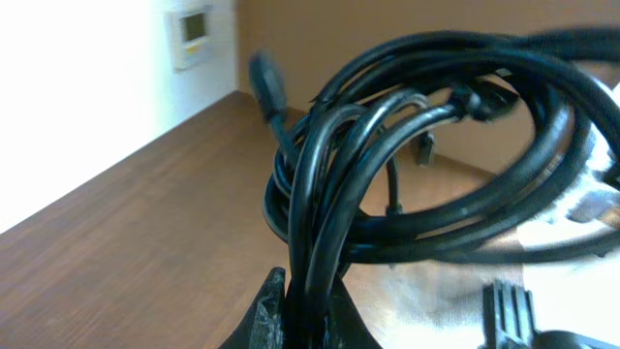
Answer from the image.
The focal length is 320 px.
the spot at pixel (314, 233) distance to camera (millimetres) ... 81
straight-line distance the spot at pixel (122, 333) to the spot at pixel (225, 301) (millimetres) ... 132
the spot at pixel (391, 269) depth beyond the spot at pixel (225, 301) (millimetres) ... 78
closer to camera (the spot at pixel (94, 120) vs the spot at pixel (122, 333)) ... spot at pixel (122, 333)
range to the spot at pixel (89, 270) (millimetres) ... 465
